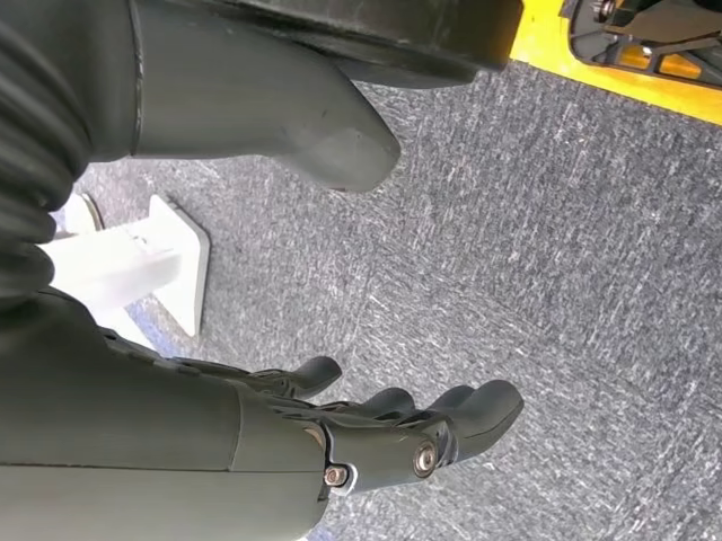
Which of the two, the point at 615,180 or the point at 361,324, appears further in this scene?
the point at 361,324

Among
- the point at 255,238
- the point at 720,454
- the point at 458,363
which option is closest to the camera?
the point at 720,454

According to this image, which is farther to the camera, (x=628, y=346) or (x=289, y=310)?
(x=289, y=310)

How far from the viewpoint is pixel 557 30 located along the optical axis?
520 mm

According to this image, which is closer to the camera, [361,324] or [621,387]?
[621,387]

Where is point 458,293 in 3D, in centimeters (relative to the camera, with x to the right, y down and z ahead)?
(12.9, 3.0, 65.9)

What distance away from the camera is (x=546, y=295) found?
22.59 inches

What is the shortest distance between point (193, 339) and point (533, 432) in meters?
0.816

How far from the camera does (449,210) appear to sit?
0.650 meters

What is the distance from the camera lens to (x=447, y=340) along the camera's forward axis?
26.88 inches

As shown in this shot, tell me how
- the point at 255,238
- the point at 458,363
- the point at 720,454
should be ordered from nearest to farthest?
the point at 720,454 < the point at 458,363 < the point at 255,238

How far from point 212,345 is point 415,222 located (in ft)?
2.059

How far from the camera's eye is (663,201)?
47.3 cm

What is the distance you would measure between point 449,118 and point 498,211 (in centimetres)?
13.4

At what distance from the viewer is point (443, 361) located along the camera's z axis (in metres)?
0.692

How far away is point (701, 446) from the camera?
0.483 m

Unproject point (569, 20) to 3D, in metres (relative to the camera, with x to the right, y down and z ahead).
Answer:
(0.217, -0.260, 0.510)

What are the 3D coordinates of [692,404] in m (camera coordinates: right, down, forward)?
(0.331, 0.134, 0.483)

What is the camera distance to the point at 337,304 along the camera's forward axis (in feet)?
2.685

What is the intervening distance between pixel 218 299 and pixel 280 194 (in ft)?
1.032

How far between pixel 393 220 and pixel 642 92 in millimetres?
348

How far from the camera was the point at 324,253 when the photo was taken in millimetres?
822

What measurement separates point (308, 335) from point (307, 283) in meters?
0.092
